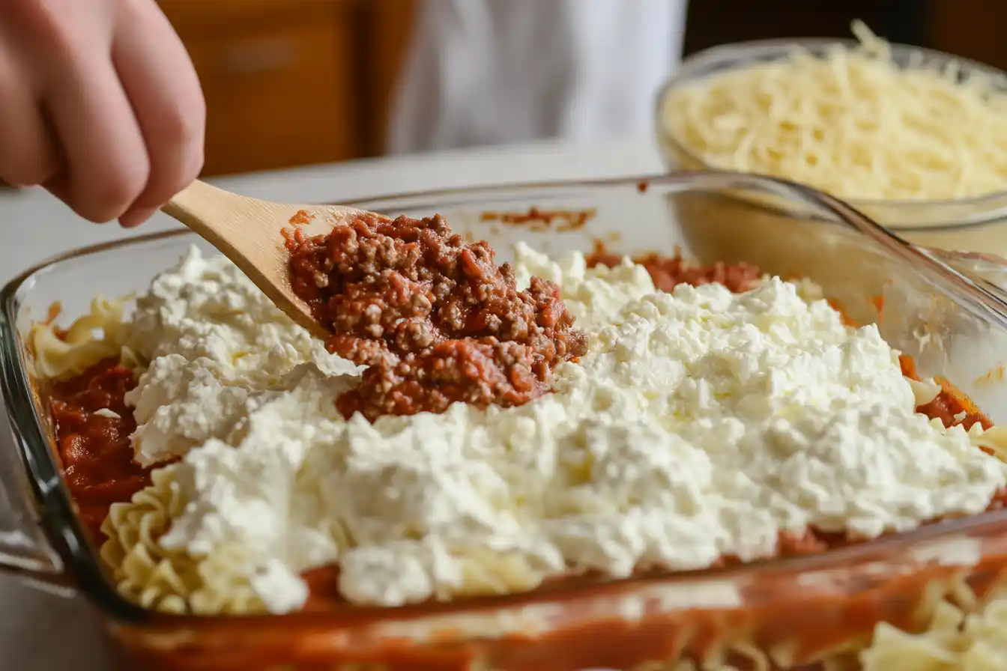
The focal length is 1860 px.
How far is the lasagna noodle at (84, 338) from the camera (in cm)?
73.0
